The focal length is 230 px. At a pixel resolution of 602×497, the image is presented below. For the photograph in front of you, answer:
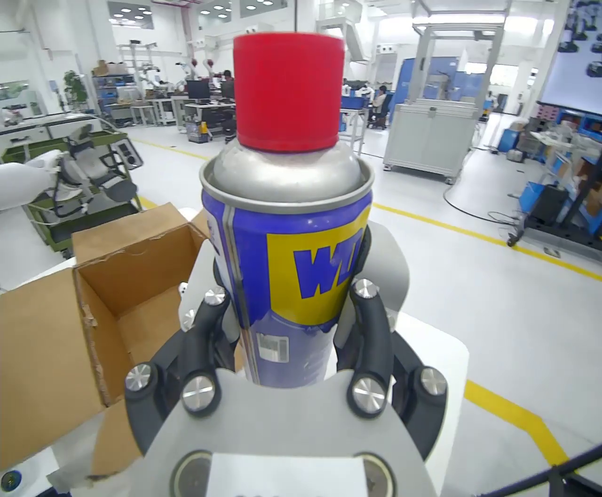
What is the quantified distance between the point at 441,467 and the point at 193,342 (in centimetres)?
43.4

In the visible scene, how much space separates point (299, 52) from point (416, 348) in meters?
0.53

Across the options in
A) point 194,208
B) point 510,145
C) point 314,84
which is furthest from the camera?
point 510,145

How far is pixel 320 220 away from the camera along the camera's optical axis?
6.6 centimetres

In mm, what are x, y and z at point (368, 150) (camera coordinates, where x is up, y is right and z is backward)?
(1623, 1385, -4064)

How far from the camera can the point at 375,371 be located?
61 mm

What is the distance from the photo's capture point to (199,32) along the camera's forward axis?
5633 mm

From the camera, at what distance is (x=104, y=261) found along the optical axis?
423 millimetres

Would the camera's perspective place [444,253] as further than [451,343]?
Yes

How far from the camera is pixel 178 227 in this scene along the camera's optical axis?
50.5 centimetres

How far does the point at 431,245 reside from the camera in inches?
71.34

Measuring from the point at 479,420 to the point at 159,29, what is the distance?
28.565ft

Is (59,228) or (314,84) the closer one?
(314,84)

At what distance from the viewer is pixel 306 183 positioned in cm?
6.5

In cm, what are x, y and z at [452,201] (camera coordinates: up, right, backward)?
(42.9, 185.7, -249.2)

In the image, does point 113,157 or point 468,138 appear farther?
point 468,138

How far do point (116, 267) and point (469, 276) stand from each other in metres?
1.93

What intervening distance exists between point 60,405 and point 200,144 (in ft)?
15.42

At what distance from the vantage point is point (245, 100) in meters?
0.06

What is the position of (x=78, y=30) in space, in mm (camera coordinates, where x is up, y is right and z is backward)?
(4015, -4121, -3708)

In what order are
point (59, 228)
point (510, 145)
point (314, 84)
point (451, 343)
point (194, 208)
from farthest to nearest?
point (510, 145) > point (194, 208) > point (59, 228) > point (451, 343) > point (314, 84)

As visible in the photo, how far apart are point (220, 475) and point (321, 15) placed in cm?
757.9

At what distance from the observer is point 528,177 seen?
3.16 m
